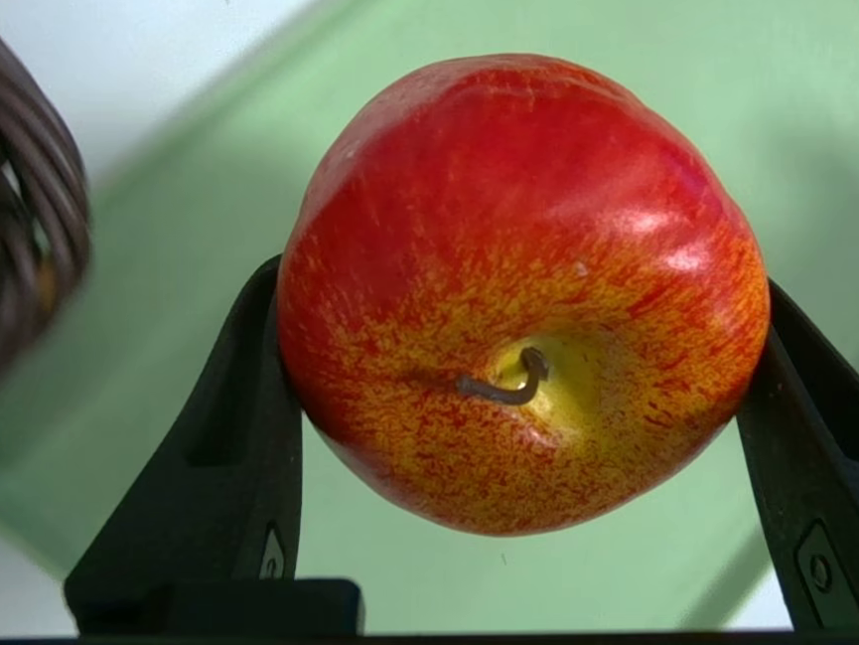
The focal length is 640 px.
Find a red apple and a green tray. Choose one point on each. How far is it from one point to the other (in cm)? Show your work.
Red apple: pixel (521, 283), depth ≈ 7.8 cm
Green tray: pixel (765, 30), depth ≈ 26.1 cm
Difference across the image ≈ 15.8 cm
Depth difference = 26.1 − 7.8 = 18.3 cm
Distance = √(difference across the image² + depth difference²) = √(15.8² + 18.3²) = 24.2 cm
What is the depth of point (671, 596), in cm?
25.5
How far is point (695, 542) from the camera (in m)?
0.257
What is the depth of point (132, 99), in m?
0.194
